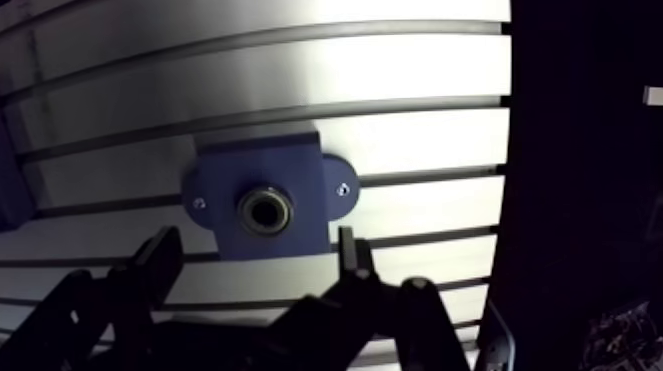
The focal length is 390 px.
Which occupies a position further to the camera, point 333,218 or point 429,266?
point 429,266

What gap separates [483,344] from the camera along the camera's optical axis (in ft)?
1.086

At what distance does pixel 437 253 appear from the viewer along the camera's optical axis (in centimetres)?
28.3

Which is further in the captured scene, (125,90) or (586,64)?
(586,64)

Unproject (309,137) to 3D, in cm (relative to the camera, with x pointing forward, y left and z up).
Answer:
(23.0, 1.3, 2.9)

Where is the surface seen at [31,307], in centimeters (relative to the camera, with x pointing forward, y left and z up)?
(29.4, 31.4, -12.5)

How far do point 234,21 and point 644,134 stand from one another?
1.826 meters

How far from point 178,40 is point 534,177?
143.3cm

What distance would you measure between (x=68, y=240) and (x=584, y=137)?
63.64 inches

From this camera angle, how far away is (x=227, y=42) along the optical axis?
220 millimetres

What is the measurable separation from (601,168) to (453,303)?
4.866 feet

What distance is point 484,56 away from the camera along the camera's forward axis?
224 millimetres

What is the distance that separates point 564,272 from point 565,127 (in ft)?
2.374

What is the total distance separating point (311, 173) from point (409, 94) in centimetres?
7.9

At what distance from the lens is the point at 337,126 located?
0.240m

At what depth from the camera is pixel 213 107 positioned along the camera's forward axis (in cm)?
23.0

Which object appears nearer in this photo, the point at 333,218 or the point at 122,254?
the point at 333,218

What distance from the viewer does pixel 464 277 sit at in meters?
0.293

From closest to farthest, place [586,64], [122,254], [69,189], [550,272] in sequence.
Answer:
1. [69,189]
2. [122,254]
3. [586,64]
4. [550,272]

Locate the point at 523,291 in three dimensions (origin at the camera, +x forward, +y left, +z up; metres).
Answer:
(1.567, -0.891, -0.484)

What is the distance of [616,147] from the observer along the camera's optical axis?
1.305m

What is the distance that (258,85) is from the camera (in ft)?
0.743

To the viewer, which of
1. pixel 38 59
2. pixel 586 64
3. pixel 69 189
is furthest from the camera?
pixel 586 64
